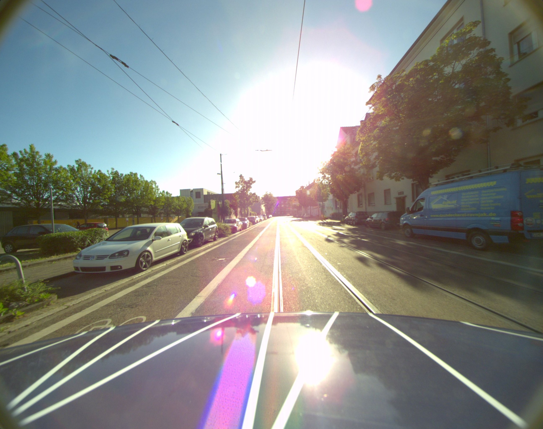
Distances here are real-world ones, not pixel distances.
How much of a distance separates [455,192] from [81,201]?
38.4m

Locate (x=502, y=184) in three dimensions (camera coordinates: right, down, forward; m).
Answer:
(7.17, -1.00, 5.96)

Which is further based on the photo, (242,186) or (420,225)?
(242,186)

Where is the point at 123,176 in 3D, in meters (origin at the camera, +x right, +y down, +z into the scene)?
(-24.34, -6.62, 31.12)

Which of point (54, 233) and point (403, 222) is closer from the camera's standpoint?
point (54, 233)

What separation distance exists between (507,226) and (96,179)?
39147 millimetres

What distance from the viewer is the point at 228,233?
15717 mm

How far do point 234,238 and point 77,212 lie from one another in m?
26.7

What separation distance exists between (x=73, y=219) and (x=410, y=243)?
1530 inches

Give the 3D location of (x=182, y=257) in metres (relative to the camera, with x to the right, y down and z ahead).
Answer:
(-3.95, 1.81, 8.38)

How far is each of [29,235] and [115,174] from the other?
26139 mm

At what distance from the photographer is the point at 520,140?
921cm

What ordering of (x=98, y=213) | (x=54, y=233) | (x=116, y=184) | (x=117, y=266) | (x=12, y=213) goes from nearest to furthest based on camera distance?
(x=117, y=266)
(x=54, y=233)
(x=12, y=213)
(x=98, y=213)
(x=116, y=184)

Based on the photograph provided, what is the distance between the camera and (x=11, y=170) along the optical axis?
1816cm

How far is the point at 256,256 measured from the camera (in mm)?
7785

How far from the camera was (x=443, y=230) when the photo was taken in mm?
8041

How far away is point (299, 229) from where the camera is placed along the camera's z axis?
18.2 metres

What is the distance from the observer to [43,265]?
259 inches

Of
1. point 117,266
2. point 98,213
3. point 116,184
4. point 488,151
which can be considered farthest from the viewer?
point 116,184

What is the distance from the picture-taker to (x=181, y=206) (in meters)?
49.8

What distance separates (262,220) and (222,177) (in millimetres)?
20585

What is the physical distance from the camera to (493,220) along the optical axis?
6.13 m

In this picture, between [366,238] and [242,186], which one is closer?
[366,238]
